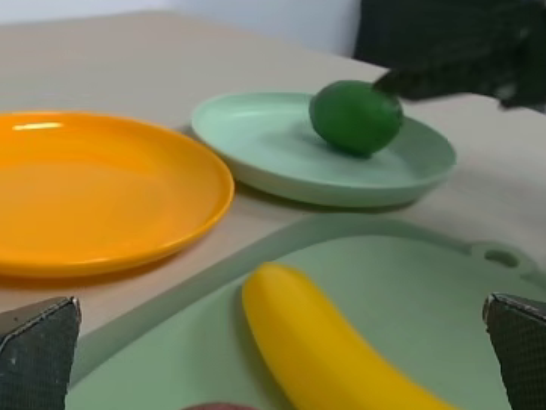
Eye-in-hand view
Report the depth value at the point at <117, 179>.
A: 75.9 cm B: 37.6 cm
B
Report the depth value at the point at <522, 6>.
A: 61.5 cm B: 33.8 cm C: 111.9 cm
B
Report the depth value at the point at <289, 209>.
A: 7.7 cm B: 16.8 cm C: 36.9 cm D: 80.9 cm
C
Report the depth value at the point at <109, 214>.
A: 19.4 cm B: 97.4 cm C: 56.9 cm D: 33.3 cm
D
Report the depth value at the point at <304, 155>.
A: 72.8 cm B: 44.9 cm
B
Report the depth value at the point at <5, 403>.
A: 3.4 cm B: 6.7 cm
B
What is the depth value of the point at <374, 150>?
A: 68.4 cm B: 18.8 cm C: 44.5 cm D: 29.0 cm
C
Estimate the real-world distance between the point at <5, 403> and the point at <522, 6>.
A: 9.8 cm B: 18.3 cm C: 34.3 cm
C
